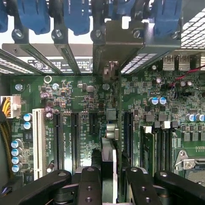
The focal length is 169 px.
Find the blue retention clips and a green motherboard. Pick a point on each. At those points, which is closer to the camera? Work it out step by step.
Blue retention clips: at (34, 17), depth ≈ 7.4 cm
Green motherboard: at (71, 97), depth ≈ 19.6 cm
Depths: 7.4 < 19.6
Closer: blue retention clips
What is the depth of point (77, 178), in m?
0.102
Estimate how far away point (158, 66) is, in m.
0.193
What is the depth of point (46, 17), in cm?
7.6
